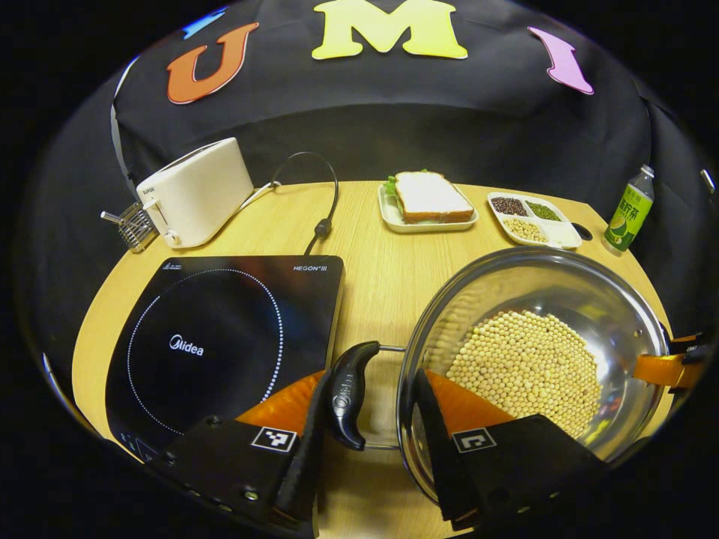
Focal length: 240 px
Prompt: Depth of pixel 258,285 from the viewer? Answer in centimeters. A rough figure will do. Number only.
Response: 21

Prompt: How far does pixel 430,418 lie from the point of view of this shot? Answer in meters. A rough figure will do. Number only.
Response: 0.08

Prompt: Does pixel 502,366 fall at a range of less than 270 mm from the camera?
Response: yes

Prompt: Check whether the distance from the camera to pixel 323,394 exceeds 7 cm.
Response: yes

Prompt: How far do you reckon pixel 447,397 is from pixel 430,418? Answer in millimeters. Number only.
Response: 19

